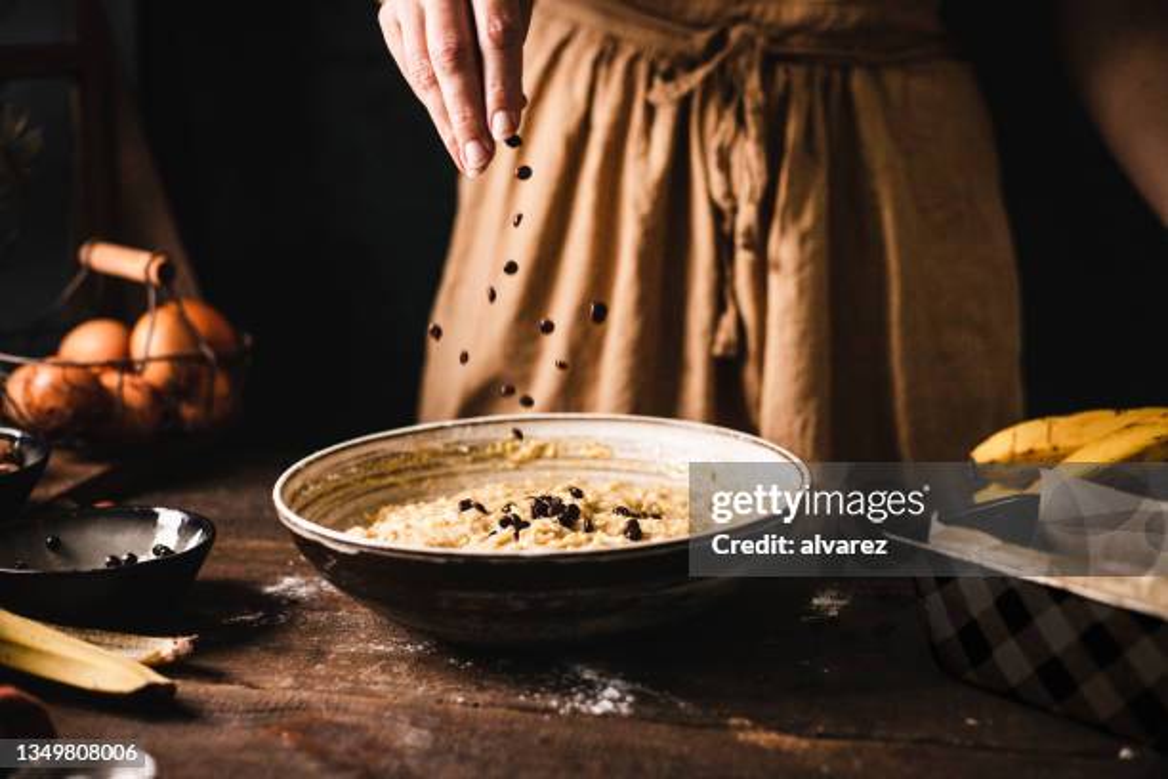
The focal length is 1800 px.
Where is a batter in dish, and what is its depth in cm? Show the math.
Position in the image: (537, 516)
Opposite edges: (350, 531), (686, 512)
Span in pixels = sqrt((686 - 350)^2 + (531 - 512)^2) = 337 px
Real span: about 16.6 cm
Depth = focal length * real span / span in pixels = 1800 * 16.6 / 337 = 88.7 cm
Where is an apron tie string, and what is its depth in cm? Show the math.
Position in the image: (730, 157)
Opposite edges: (730, 27), (737, 352)
Span in pixels = sqrt((737 - 730)^2 + (352 - 27)^2) = 325 px
Real span: about 20.8 cm
Depth = focal length * real span / span in pixels = 1800 * 20.8 / 325 = 115.2 cm
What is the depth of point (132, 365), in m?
1.216
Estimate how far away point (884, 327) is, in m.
1.187
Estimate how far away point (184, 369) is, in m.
1.221
